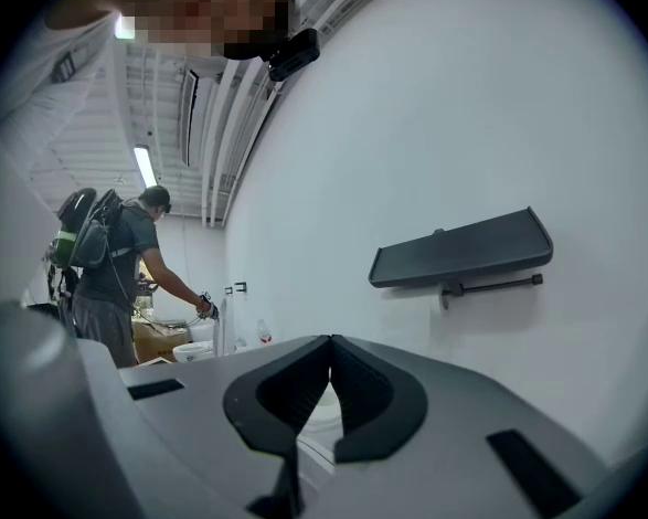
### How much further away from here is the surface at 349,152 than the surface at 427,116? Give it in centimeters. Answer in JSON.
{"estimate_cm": 20.8}

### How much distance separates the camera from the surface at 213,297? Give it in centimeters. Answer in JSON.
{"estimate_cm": 303.0}

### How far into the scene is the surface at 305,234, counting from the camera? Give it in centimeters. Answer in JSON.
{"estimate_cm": 67.8}

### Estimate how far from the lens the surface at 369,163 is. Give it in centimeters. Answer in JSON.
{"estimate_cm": 41.2}

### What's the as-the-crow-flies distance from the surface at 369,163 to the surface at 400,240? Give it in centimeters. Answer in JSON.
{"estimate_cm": 23.6}

